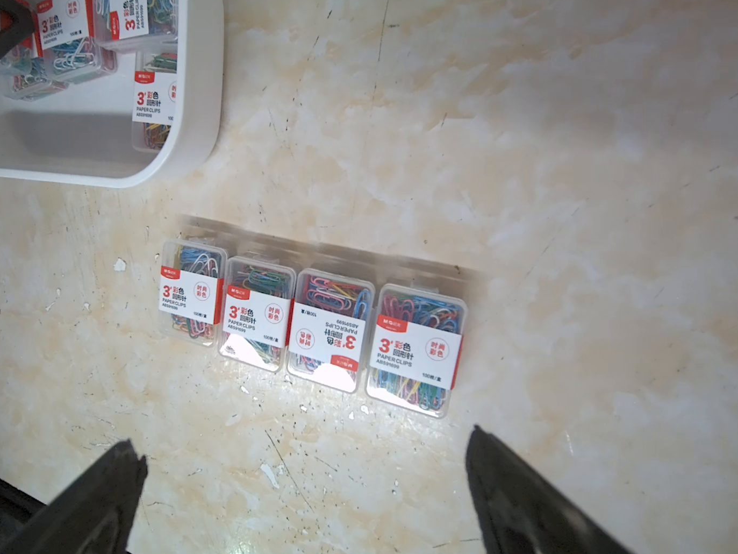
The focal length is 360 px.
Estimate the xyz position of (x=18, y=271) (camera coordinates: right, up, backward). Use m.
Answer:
(-0.342, 0.004, -0.297)

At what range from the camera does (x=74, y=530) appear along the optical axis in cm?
6.3

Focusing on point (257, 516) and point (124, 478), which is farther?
point (257, 516)

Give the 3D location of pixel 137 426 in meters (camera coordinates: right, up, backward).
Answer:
(-0.211, -0.127, -0.304)

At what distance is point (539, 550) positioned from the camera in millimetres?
81

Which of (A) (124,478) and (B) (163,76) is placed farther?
(B) (163,76)

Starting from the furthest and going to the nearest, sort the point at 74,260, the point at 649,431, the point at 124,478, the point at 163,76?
the point at 74,260 → the point at 649,431 → the point at 163,76 → the point at 124,478

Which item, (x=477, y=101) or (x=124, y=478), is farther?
(x=477, y=101)

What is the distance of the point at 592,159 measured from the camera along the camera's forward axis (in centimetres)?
22.7

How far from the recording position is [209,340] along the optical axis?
25.7cm

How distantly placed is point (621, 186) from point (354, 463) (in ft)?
0.78

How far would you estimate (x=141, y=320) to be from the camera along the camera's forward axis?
0.29 m

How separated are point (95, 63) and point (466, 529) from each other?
0.41 m

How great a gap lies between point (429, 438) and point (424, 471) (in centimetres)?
2.3

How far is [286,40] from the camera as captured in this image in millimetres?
234

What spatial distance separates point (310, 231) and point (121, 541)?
0.20 m

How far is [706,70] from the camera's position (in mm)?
214

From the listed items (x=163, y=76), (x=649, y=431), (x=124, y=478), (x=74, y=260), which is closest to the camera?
(x=124, y=478)

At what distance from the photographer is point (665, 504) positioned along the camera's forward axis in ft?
0.83

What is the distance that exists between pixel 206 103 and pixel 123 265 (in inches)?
6.25

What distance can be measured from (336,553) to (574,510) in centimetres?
27.5

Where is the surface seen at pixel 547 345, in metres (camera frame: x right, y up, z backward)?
(0.105, -0.037, -0.246)

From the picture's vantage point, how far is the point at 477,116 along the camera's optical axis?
0.754 feet
